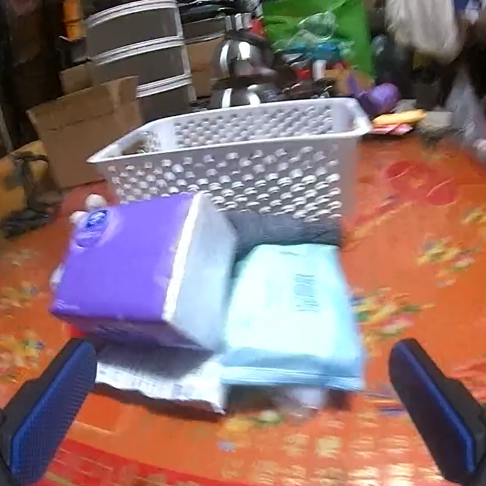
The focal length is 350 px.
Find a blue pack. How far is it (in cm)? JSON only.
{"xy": [291, 329], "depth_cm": 20.8}
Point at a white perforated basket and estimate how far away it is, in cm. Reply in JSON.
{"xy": [282, 156], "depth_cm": 31.0}
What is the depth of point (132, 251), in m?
0.224
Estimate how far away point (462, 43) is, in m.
0.674
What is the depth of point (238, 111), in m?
0.493
